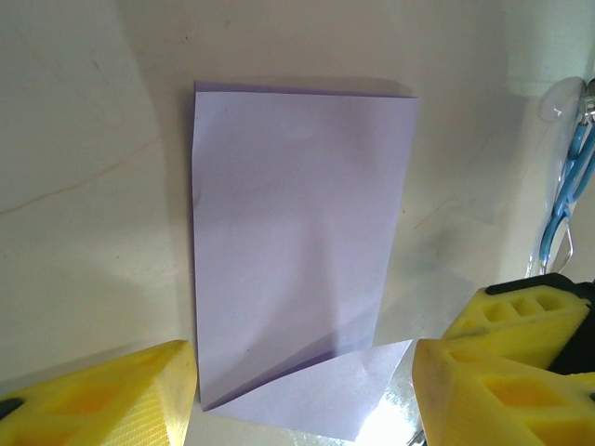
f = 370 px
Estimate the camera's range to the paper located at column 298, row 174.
0.119 m
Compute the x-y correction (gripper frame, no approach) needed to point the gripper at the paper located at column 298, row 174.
0.002 m left and 0.034 m up
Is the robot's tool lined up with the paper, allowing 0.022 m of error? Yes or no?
no
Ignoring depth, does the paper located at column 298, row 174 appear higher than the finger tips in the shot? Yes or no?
yes
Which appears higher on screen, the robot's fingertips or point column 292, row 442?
the robot's fingertips
